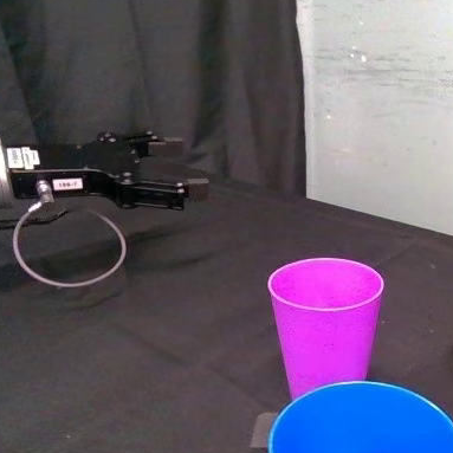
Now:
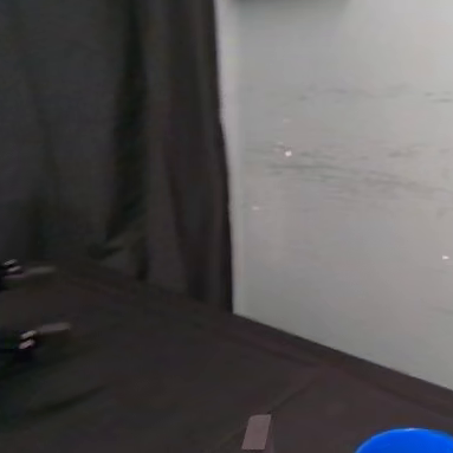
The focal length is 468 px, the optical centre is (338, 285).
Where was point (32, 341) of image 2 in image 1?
[183, 190]
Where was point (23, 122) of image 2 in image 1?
[120, 27]
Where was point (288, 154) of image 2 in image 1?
[362, 59]
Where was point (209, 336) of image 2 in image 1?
[306, 217]
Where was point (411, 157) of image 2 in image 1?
out of view
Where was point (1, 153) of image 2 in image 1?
[103, 57]
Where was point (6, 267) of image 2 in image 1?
[149, 136]
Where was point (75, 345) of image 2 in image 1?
[191, 222]
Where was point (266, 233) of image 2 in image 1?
[339, 141]
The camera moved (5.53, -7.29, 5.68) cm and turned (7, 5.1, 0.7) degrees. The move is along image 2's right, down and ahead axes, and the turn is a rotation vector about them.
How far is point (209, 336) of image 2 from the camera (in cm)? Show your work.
Same point in image 1: (306, 217)
Lens distortion: small
Corrected for the turn = (306, 217) rotated by (-7, -5.1, -0.7) degrees = (264, 275)
Parallax in y = 275 - 336 = -61 px
Pixels from centre = 275 - 285 = -10 px
Depth = (focal length · move down - pixels from centre · move ahead) / parallax = (468 · (-7.29) - (-10) · 5.68) / (-61) = (-3411.72 - (-56.8)) / (-61) = -3354.92 / (-61) = 55.0 cm
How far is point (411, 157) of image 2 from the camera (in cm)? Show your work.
Same point in image 1: out of view, so can't triangulate
Depth ≈ 72.3 cm
